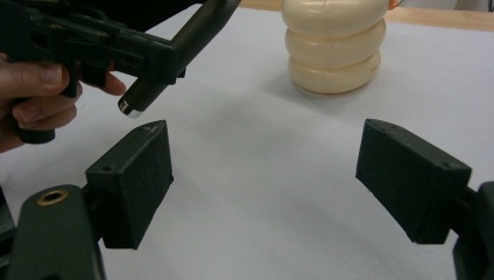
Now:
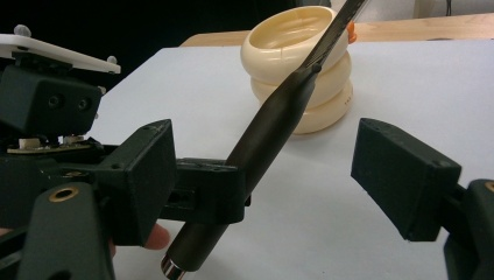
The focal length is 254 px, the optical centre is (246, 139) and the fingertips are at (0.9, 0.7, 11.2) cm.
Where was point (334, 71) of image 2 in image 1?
[368, 35]
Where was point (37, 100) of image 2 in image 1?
out of view
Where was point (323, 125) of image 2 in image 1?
[346, 87]
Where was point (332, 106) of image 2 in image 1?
[358, 70]
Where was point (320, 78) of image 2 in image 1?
[353, 38]
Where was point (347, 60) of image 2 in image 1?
[382, 28]
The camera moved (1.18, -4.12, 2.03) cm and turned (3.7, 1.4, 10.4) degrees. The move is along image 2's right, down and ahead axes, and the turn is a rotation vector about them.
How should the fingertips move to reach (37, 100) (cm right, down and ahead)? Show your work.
Same point in image 1: out of view, so can't triangulate
Estimated depth ≈ 12.7 cm
Right of the camera ≈ -10.6 cm
Down from the camera ≈ -2.0 cm
From the fingertips = (right, down, depth) - fingertips = (-10.6, -2.0, 12.7) - (0.9, 0.7, 11.2) = (-11.5, -2.7, 1.5) cm
Would the fingertips close on that exact spot? no
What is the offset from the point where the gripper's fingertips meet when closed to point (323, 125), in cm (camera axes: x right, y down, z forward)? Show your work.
Same point in image 1: (346, 87)
Lens distortion: small
With the camera's turn undone = (346, 87) rotated by (-3.7, -1.4, -10.4) degrees = (328, 88)
Parallax in y = 88 - 125 = -37 px
Pixels from centre = 88 - 139 = -51 px
Depth = (focal length × move down - pixels from centre × move ahead) / parallax = (254 × (-4.12) - (-51) × 2.03) / (-37) = (-1046.48 - (-103.53)) / (-37) = -942.95 / (-37) = 25.5 cm
Right of the camera = (x - centre x) × depth / focal length = (323 - 246) × 25.5 / 254 = 7.7 cm
Down from the camera = (y - centre y) × depth / focal length = (125 - 139) × 25.5 / 254 = -1.4 cm
From the fingertips = (right, down, depth) - fingertips = (7.7, -1.4, 25.5) - (0.9, 0.7, 11.2) = (6.8, -2.1, 14.3) cm
Would the fingertips close on that exact spot? no
